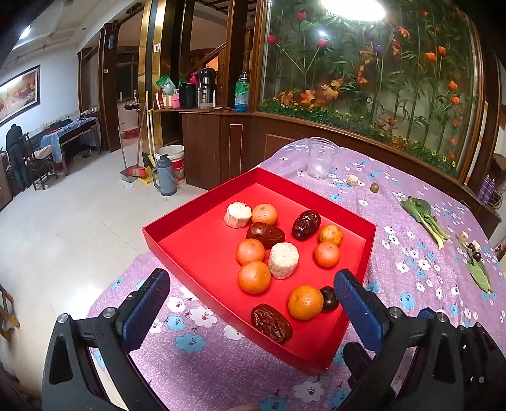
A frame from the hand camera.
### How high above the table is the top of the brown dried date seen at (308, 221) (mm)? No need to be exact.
31

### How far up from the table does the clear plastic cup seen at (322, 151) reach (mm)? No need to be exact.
78

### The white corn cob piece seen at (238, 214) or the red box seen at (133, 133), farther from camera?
red box

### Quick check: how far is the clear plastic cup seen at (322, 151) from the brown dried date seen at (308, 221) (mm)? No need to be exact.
225

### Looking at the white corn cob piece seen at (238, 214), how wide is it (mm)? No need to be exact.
32

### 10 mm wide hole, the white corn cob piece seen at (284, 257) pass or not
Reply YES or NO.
NO

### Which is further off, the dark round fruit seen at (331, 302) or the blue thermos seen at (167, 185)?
blue thermos

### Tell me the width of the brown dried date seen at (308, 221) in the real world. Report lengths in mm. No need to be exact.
32

